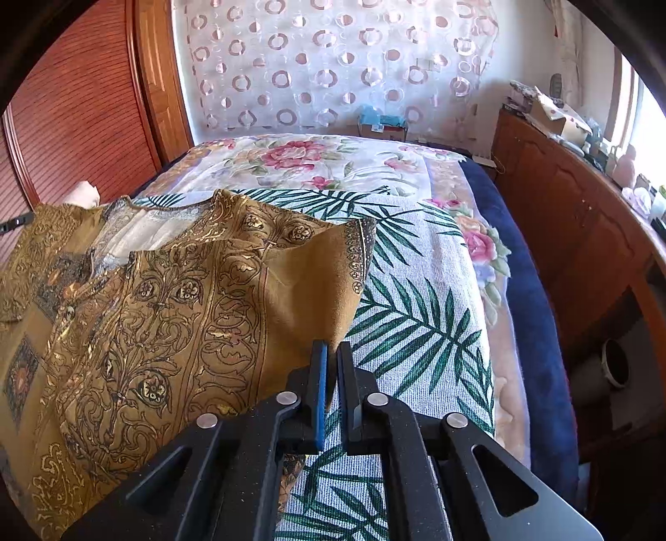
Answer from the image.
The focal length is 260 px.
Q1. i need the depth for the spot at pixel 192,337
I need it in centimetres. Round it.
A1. It's 13 cm away.

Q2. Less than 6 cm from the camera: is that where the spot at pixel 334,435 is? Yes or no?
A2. No

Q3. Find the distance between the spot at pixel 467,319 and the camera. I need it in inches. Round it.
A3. 6 in from the camera.

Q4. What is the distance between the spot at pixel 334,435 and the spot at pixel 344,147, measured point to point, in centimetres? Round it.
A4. ~110 cm

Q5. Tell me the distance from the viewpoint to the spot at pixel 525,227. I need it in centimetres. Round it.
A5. That's 113 cm.

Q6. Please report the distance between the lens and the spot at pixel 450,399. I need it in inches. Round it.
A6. 5 in from the camera.

